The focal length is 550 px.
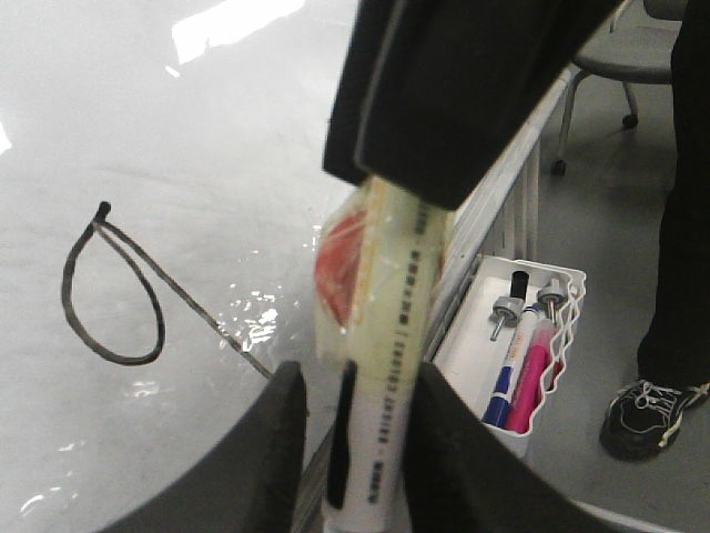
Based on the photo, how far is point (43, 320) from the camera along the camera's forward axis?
0.609 feet

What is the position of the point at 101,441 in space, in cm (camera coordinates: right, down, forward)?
(-8.3, 6.4, 18.0)

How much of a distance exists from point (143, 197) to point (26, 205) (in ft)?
0.138

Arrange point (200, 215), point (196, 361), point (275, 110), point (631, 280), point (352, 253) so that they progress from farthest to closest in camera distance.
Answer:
point (631, 280), point (275, 110), point (200, 215), point (196, 361), point (352, 253)

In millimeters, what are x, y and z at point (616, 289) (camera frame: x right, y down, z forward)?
(714, 123, 1510)

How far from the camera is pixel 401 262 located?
106 mm

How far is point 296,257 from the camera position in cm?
25.8

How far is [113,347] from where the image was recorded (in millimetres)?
195

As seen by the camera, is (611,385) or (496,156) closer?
(496,156)

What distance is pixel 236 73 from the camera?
288mm

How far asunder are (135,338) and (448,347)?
33.0cm

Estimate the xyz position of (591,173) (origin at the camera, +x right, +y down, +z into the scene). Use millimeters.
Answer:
(864, -258, 2013)

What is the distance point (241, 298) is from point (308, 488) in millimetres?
79

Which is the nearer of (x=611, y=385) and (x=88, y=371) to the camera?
(x=88, y=371)

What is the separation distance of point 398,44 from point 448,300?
21.8cm

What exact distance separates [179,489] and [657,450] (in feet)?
4.244

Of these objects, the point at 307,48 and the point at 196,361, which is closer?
the point at 196,361

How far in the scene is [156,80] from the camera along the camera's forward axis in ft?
0.838

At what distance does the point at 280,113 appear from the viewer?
294 millimetres

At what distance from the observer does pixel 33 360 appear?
179 millimetres

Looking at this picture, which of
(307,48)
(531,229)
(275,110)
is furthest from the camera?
(531,229)

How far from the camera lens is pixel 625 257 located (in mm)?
1612

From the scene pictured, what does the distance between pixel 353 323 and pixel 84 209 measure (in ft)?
0.483
